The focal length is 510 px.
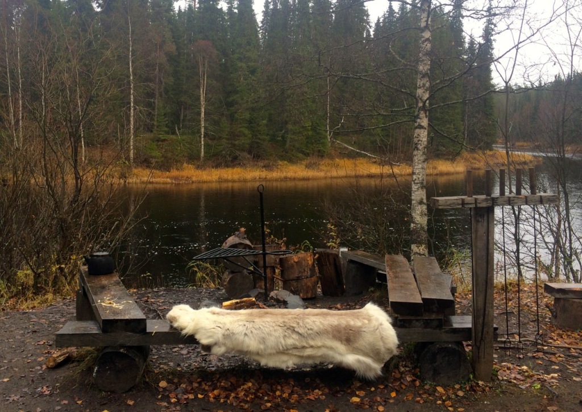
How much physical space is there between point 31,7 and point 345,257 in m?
21.5

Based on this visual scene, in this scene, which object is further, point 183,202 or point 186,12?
point 186,12

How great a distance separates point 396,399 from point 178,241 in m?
11.2

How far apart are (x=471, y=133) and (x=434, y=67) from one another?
4.20 ft

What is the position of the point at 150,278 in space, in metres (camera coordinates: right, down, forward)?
(-2.98, 1.54, 10.89)

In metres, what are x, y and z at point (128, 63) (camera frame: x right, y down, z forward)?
(-9.44, -8.27, 29.64)

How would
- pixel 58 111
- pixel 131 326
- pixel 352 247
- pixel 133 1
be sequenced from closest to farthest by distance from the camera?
pixel 131 326 → pixel 58 111 → pixel 352 247 → pixel 133 1

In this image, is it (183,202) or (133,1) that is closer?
(183,202)

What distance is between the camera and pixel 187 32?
39531mm

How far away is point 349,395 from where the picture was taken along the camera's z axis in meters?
3.86

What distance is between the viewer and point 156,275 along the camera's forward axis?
11.1 m

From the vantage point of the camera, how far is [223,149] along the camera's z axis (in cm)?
3525

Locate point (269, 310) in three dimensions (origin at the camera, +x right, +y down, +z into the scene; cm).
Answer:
(-17, 82, 400)

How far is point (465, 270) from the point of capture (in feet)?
32.8

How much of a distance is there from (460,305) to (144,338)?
3.93 meters

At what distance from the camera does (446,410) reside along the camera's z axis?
11.9ft

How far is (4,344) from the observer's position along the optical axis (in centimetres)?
485

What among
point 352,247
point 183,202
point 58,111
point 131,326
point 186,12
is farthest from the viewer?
point 186,12

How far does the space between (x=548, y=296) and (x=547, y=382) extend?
3122mm

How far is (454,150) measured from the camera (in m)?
9.81

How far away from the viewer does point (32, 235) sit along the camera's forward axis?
8164mm

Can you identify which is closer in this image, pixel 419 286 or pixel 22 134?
pixel 419 286

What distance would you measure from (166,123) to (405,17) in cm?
3108
